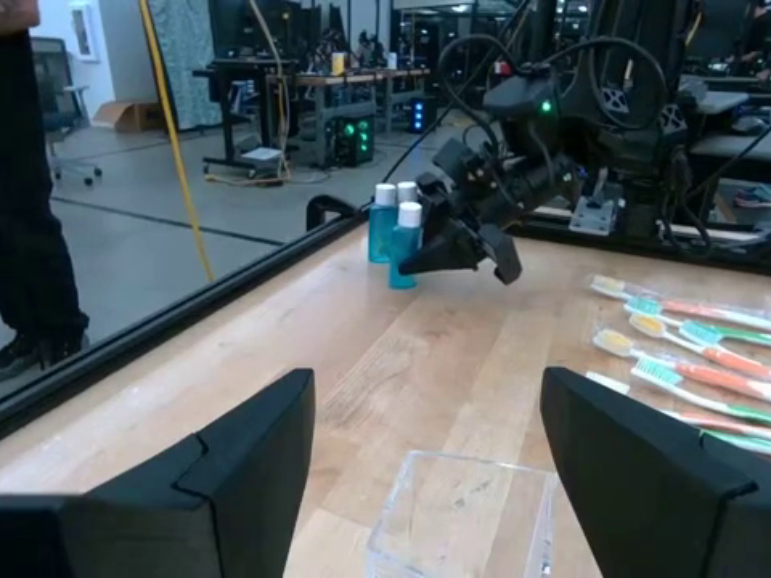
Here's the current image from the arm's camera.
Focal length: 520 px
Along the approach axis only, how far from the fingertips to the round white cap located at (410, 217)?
423 millimeters
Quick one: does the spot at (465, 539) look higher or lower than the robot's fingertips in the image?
Lower
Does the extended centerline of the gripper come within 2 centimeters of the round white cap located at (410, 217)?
No
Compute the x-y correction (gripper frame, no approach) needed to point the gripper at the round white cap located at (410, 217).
Right: 22 millimeters / down: 51 millimeters
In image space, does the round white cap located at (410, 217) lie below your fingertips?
No
